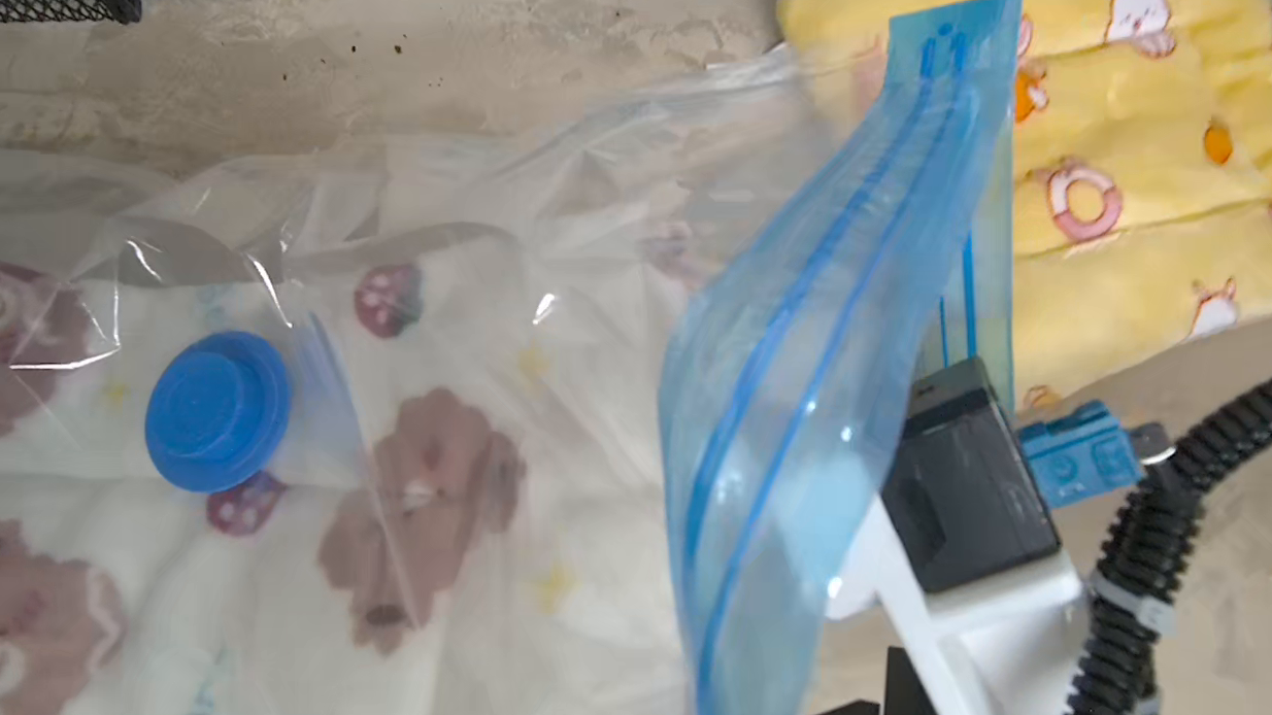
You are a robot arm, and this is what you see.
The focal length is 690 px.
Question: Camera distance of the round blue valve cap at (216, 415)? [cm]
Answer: It's 22.7 centimeters away.

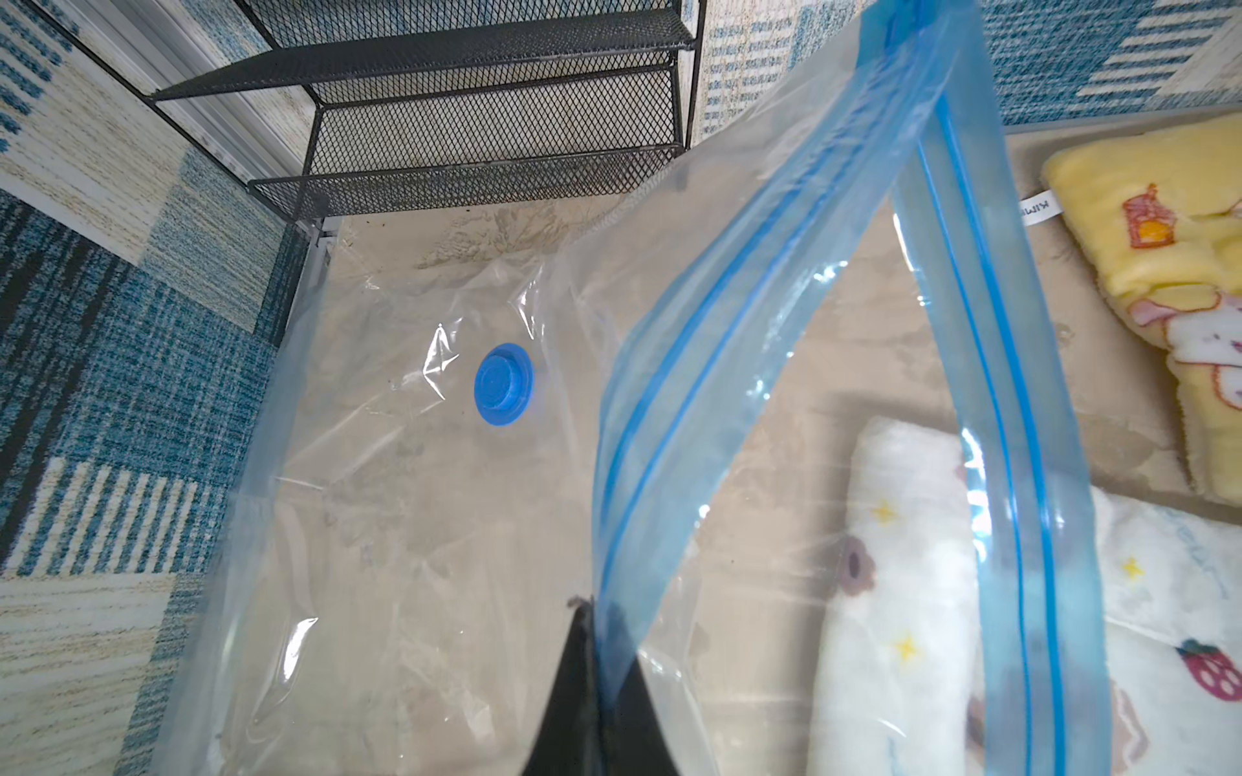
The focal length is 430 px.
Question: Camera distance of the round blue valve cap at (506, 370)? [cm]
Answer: It's 34.7 centimeters away.

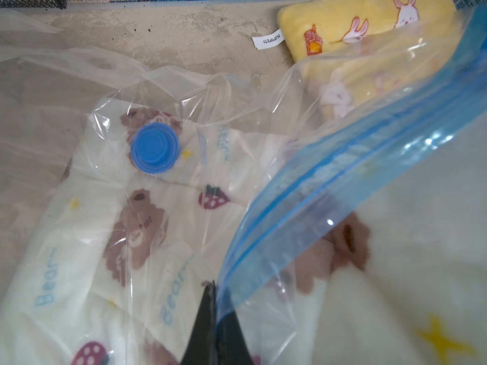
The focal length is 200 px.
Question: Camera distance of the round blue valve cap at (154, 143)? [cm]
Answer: It's 22.6 centimeters away.

